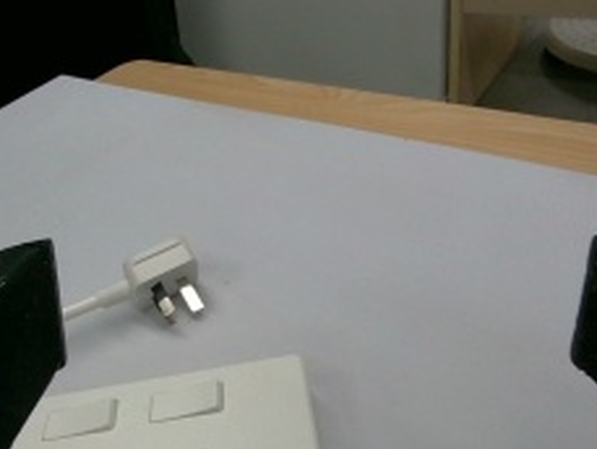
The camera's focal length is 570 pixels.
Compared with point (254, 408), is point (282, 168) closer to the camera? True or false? false
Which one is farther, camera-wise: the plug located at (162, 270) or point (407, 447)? plug located at (162, 270)
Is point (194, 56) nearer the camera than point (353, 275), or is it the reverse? point (353, 275)
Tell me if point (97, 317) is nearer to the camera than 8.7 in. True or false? false
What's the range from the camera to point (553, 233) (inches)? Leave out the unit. 12.3
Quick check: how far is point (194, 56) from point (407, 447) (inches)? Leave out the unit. 66.2
